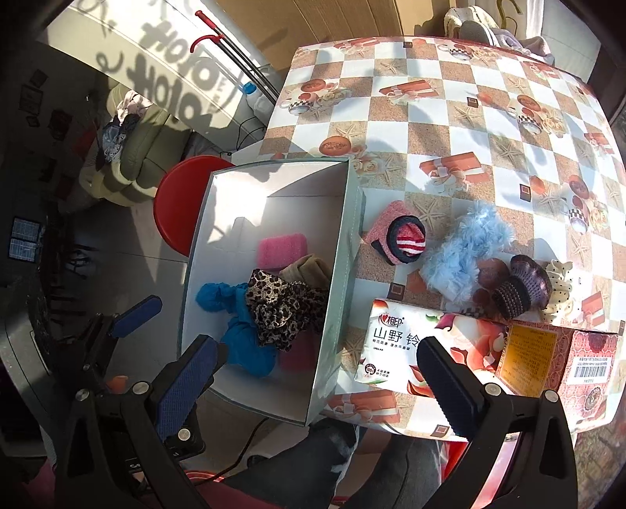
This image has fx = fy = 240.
pixel (154, 156) observed depth (centimeters)	95
foreground pick, pixel (349, 334) vs pixel (305, 114)	pixel (349, 334)
pixel (166, 179) z-depth (centimeters)	54
camera depth of pixel (262, 181) (centimeters)	32
